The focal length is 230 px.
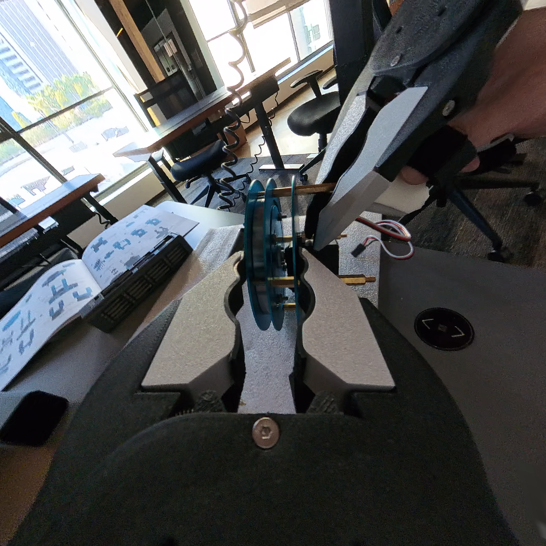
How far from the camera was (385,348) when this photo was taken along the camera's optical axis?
73 mm

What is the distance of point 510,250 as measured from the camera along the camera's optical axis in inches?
35.73

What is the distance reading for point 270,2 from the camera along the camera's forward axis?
3.641m

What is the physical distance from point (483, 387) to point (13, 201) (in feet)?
12.249

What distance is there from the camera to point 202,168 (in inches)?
72.63

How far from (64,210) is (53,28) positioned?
274.6 cm

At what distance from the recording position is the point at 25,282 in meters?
1.362

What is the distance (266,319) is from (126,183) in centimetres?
365.5

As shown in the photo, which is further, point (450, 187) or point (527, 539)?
point (450, 187)

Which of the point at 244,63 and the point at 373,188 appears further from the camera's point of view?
the point at 244,63

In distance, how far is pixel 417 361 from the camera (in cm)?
6.9

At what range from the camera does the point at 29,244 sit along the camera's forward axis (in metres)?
1.042

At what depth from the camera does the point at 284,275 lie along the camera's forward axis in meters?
0.171

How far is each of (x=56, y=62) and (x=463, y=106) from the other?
151.09 inches

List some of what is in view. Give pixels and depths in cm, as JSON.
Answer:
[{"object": "open manual", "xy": [59, 280], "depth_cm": 46.6}, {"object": "grey desk", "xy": [472, 280], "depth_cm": 18.3}]

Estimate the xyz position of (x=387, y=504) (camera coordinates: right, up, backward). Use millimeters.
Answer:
(20, -41, -41)

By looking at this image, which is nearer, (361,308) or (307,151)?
(361,308)

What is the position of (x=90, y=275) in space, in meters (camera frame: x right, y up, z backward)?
(-0.379, -0.004, -0.475)
